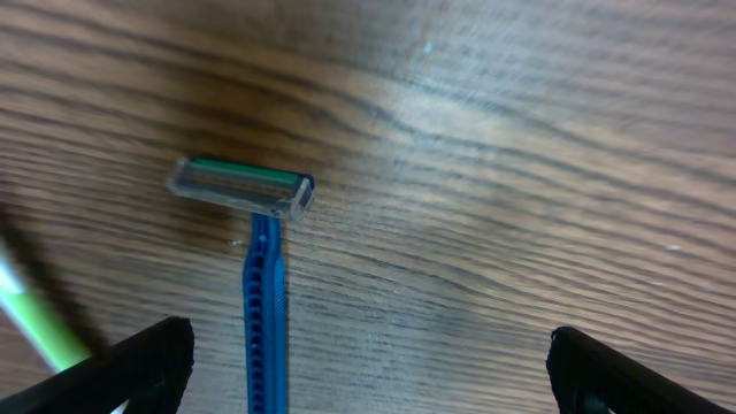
Q1. What's farther from the viewpoint: the spot at (204, 27) or the spot at (528, 326)? Reply in plain English.
A1. It's the spot at (528, 326).

Q2. how far between the spot at (570, 270) and the spot at (188, 24)
Reply in plain English.
A2. Around 0.141 m, point to point.

Q3. Camera-wise, the spot at (188, 24) or the spot at (396, 330), which is closer? Reply in plain English.
A3. The spot at (188, 24) is closest.

Q4. How distant is the spot at (564, 273) from the spot at (584, 109)? Reply in plain English.
A4. ~0.054 m

Q5. From the camera, how far is the spot at (584, 109)? Reply in plain English.
A5. Its depth is about 0.113 m.

